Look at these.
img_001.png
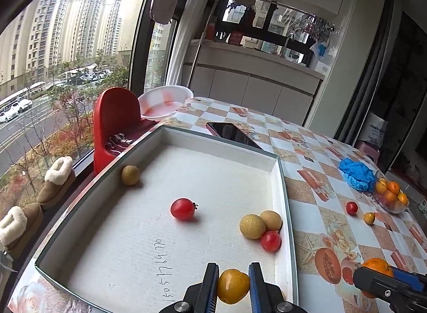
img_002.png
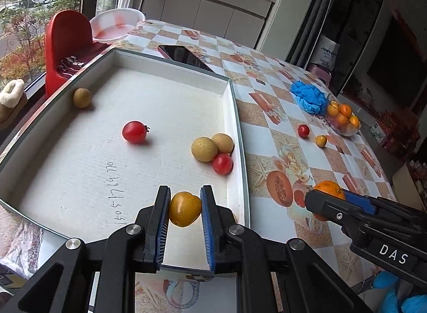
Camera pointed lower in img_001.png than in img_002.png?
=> no
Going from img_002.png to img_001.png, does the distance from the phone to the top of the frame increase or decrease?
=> increase
